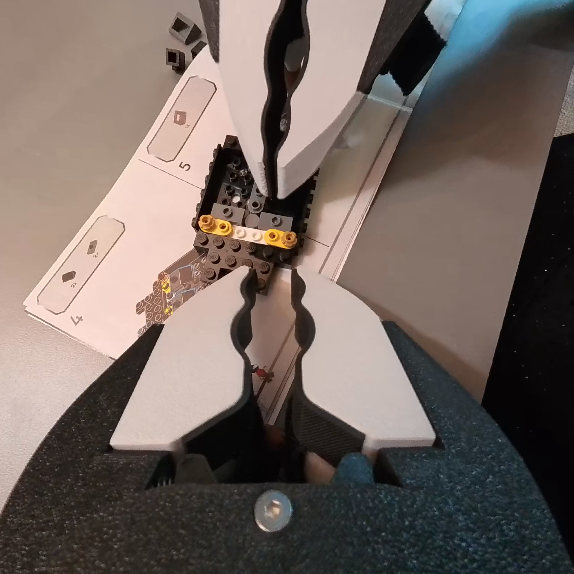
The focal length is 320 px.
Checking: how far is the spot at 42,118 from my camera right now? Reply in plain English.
18.1 cm or so.
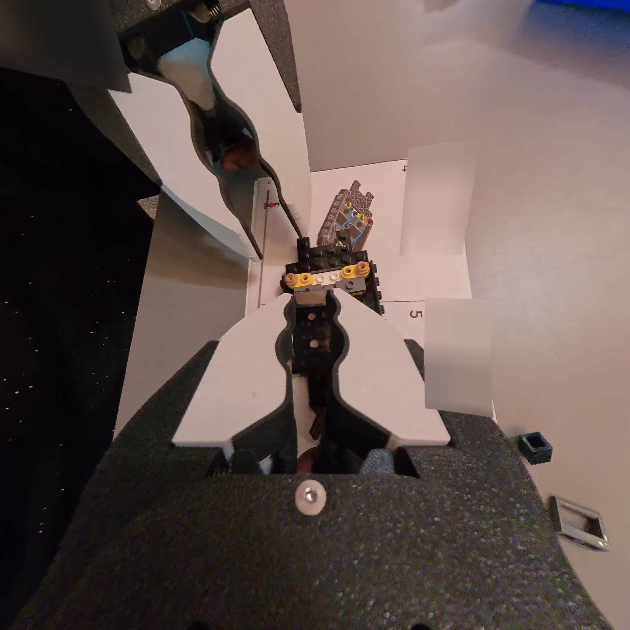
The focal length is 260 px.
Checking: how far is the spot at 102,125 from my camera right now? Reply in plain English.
11.4 cm or so.
